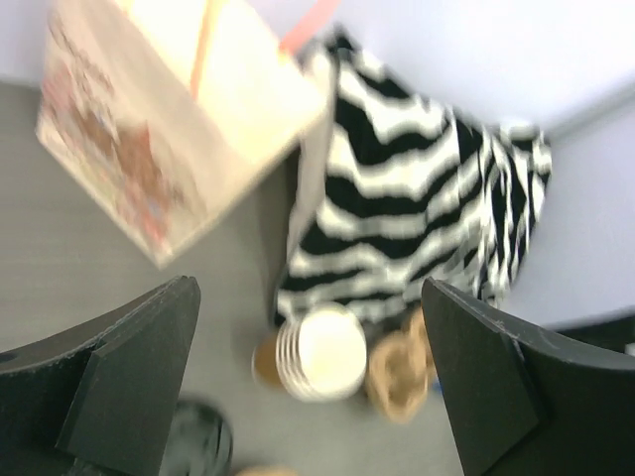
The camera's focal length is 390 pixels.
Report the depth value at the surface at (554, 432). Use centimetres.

7.0 cm

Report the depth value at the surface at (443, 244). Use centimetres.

57.7 cm

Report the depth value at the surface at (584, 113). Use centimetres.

74.5 cm

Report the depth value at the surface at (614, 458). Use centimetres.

6.0 cm

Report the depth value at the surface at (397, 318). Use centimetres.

67.2 cm

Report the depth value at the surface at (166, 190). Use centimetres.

37.4 cm

